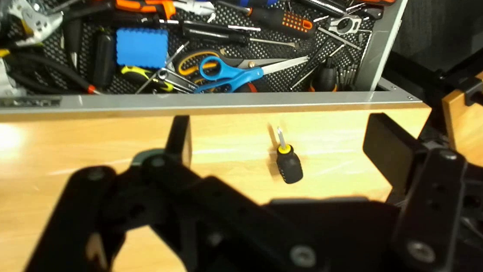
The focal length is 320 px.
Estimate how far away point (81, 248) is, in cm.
7.6
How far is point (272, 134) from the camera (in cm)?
47.9
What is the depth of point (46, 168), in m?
0.405
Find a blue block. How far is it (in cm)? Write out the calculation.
Position in the image: (142, 48)
Endpoints: (116, 47), (167, 49)
Size in pixels = √((167 − 116)² + (49 − 47)²) = 51 px
Actual size ≈ 7.0 cm
Depth = focal length × actual size / size in pixels = 320 × 7.0 / 51 = 43.9 cm
